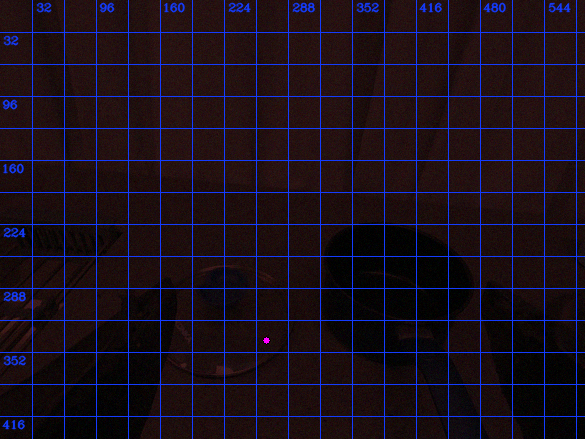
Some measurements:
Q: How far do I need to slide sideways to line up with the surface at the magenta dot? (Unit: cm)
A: Around 4.0 centimeters left.
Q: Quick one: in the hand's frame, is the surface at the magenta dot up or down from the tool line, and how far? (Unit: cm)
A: About 25.8 centimeters down.
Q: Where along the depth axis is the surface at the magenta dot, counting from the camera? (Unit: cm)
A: Close to 42.1 centimeters.
